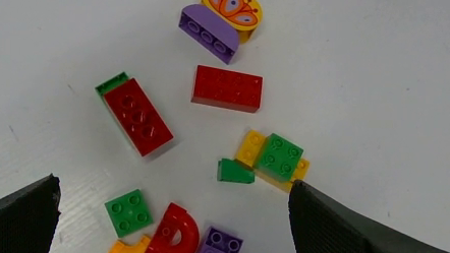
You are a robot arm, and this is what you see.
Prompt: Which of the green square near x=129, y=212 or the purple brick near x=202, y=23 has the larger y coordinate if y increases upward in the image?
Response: the purple brick

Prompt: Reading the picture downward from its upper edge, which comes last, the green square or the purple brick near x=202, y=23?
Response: the green square

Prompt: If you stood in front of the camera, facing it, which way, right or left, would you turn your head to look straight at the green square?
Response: right

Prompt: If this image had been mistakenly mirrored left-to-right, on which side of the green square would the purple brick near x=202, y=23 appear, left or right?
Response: left

